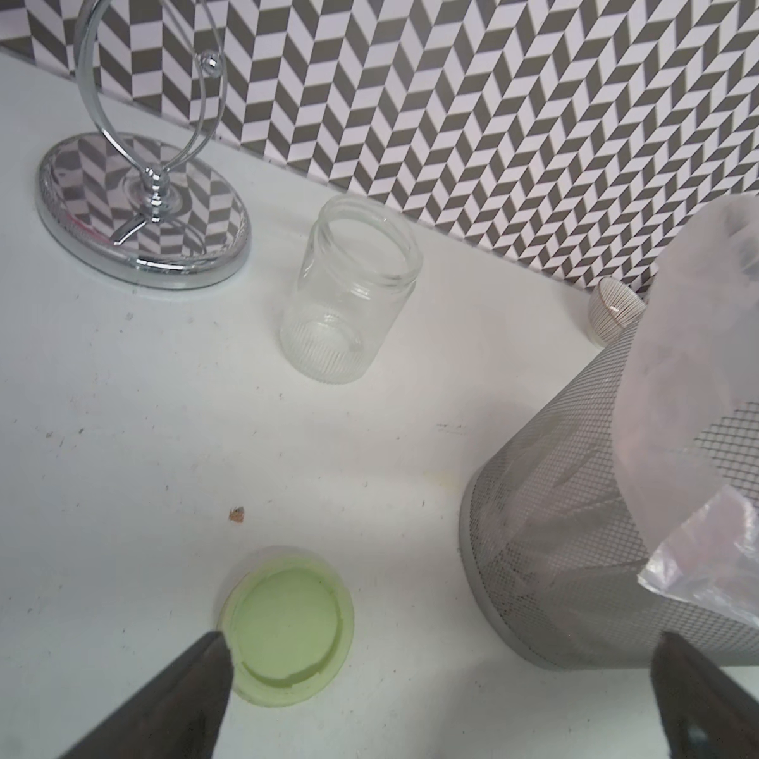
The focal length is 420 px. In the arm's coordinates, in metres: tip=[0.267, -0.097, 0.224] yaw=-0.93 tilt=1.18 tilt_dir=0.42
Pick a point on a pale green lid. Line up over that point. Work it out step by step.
Pale green lid: pixel (287, 627)
Where the gripper would land: (241, 705)
Offset right in the picture ≈ 0.018 m
Offset up in the picture ≈ 0.039 m
Picture right, in the arm's axes = (cos(yaw), sin(yaw)) = (cos(-0.93), sin(-0.93)) = (0.598, -0.802)
Picture up, in the arm's axes = (-sin(yaw), cos(yaw)) = (0.802, 0.598)
Move = offset right · picture right + offset up · picture up = 0.018 · (0.598, -0.802) + 0.039 · (0.802, 0.598) = (0.042, 0.009) m
Target = tip + move = (0.267, -0.097) + (0.042, 0.009) = (0.309, -0.088) m
Distance to move = √(0.042² + 0.009²) = 0.043 m
Lined up before moving (within 0.02 m)? 0.043 ≥ 0.02, so no
